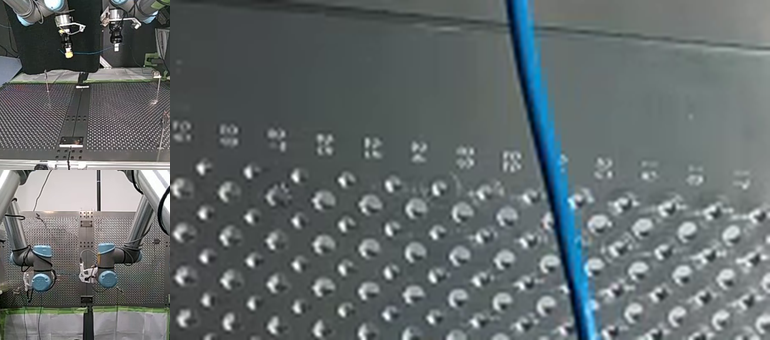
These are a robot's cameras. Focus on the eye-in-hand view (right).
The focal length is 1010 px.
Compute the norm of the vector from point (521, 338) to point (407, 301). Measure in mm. Close to 54 mm.
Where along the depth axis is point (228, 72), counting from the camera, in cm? Roughly 45.0 cm from the viewpoint.
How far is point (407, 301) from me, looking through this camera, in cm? Looks like 46.2 cm.
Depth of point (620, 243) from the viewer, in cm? It's about 44.7 cm away.
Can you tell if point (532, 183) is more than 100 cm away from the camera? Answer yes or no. no
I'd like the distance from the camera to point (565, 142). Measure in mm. Roughly 437 mm.
